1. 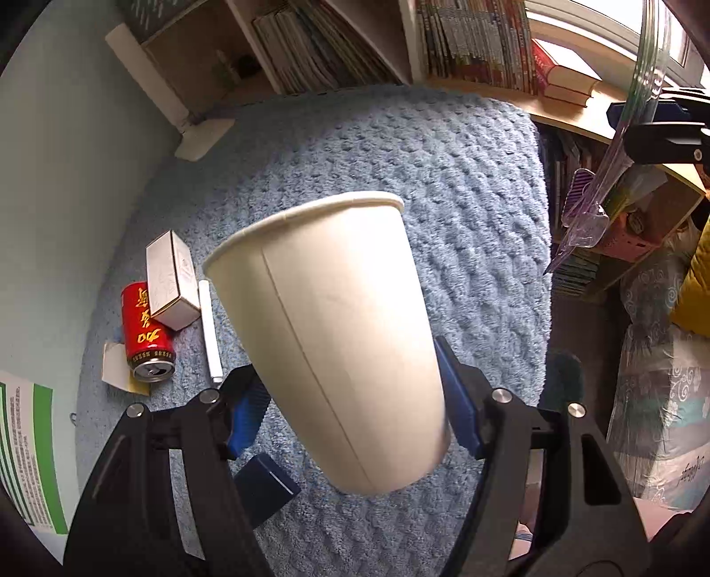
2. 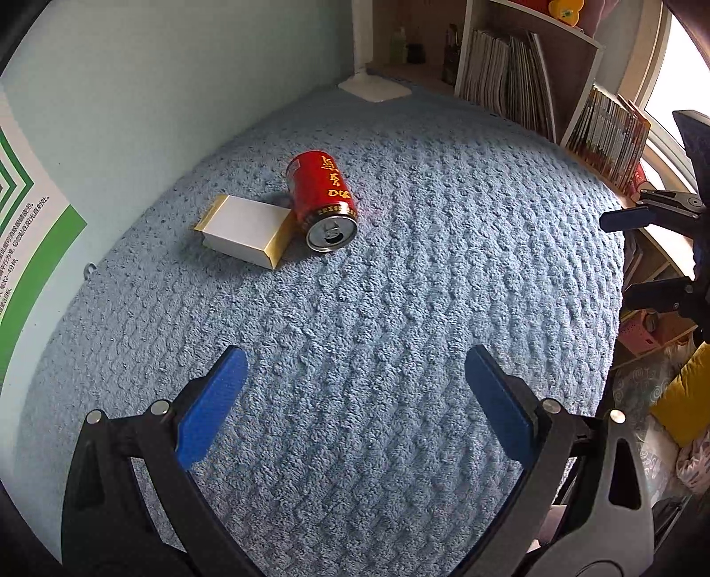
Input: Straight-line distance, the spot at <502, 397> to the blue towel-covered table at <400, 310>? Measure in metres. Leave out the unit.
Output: 0.169
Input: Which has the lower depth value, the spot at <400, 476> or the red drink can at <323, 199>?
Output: spot at <400, 476>
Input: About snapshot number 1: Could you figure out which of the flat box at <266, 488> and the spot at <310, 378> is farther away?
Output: flat box at <266, 488>
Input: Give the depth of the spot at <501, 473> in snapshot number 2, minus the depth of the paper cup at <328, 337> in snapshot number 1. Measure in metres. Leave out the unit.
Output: 0.089
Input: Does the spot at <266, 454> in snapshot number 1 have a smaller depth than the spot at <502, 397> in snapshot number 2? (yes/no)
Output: No
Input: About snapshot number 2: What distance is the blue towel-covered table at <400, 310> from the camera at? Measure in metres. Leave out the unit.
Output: 0.235
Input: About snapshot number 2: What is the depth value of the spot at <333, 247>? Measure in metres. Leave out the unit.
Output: 0.265
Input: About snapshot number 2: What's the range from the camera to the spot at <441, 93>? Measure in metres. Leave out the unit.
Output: 0.454
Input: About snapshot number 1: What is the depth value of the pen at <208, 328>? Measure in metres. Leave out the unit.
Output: 0.232
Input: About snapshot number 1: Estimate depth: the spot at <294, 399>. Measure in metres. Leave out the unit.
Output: 0.075
